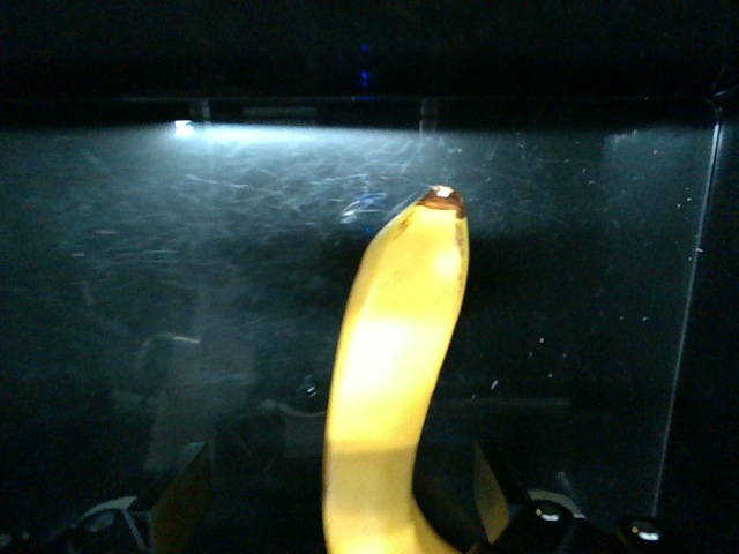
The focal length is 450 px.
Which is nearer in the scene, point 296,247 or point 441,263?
point 441,263

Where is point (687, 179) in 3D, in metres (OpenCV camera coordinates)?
(0.115, -0.038, 0.162)

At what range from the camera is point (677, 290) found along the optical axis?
0.566 feet

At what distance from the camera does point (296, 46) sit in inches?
5.08

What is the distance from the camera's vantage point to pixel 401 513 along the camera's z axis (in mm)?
155

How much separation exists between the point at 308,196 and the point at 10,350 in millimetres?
137

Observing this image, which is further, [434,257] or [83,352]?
[83,352]

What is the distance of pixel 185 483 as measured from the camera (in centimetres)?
13.1

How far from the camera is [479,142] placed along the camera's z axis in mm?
160

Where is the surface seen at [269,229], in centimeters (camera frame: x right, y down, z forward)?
(-3.9, -2.0, 16.8)

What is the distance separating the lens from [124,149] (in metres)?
0.161

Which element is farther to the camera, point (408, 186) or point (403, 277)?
point (408, 186)

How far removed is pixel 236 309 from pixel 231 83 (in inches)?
3.23

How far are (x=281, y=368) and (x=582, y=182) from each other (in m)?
0.136

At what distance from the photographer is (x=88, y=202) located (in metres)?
0.166

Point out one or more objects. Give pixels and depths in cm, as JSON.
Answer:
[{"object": "banana", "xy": [393, 346], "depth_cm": 13.9}]

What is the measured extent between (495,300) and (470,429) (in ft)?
0.184

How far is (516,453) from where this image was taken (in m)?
0.188
